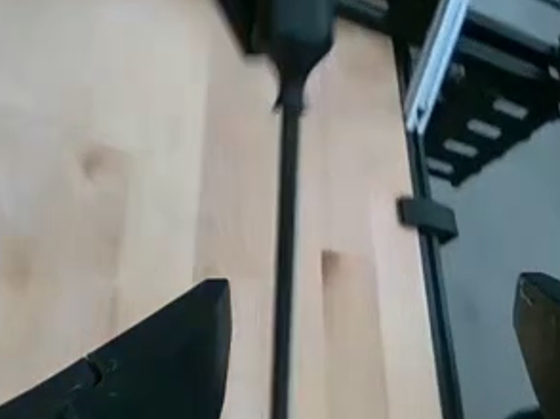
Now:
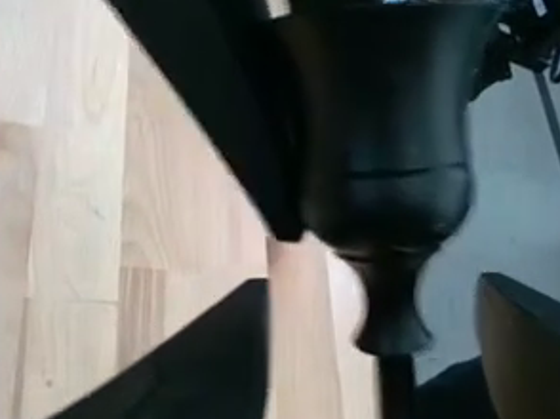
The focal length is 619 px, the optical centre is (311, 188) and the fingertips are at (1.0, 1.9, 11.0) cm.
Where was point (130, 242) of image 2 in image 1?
[203, 251]
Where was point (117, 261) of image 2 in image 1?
[191, 265]
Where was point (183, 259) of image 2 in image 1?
[247, 269]
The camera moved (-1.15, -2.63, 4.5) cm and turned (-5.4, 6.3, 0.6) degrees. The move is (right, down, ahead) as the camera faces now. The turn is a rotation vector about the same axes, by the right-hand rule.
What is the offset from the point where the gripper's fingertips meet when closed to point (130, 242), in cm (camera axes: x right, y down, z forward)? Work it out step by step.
In image 1: (203, 251)
Lens distortion: small
Corrected for the turn = (203, 251) rotated by (5.4, -6.3, -0.6) degrees = (132, 195)
Parallax in y = 195 - 242 = -47 px
Pixels from centre = 195 - 188 = 7 px
Depth = (focal length · move down - pixels from centre · move ahead) / parallax = (619 · (-2.63) - 7 · 4.5) / (-47) = (-1627.97 - 31.5) / (-47) = -1659.47 / (-47) = 35.3 cm
Right of the camera = (x - centre x) · depth / focal length = (130 - 311) · 35.3 / 619 = -10.3 cm
Down from the camera = (y - centre y) · depth / focal length = (242 - 188) · 35.3 / 619 = 3.1 cm
Offset = (right, down, depth) - fingertips = (-10.3, 3.1, 35.3) - (1.0, 1.9, 11.0) = (-11.3, 1.2, 24.3) cm
Between the fingers? no
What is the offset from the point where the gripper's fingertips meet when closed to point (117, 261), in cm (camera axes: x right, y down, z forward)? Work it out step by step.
In image 1: (191, 265)
Lens distortion: small
Corrected for the turn = (191, 265) rotated by (5.4, -6.3, -0.6) degrees = (120, 209)
Parallax in y = 209 - 261 = -52 px
Pixels from centre = 209 - 188 = 21 px
Depth = (focal length · move down - pixels from centre · move ahead) / parallax = (619 · (-2.63) - 21 · 4.5) / (-52) = (-1627.97 - 94.5) / (-52) = -1722.47 / (-52) = 33.1 cm
Right of the camera = (x - centre x) · depth / focal length = (117 - 311) · 33.1 / 619 = -10.4 cm
Down from the camera = (y - centre y) · depth / focal length = (261 - 188) · 33.1 / 619 = 3.9 cm
Offset = (right, down, depth) - fingertips = (-10.4, 3.9, 33.1) - (1.0, 1.9, 11.0) = (-11.4, 2.0, 22.1) cm
Between the fingers? no
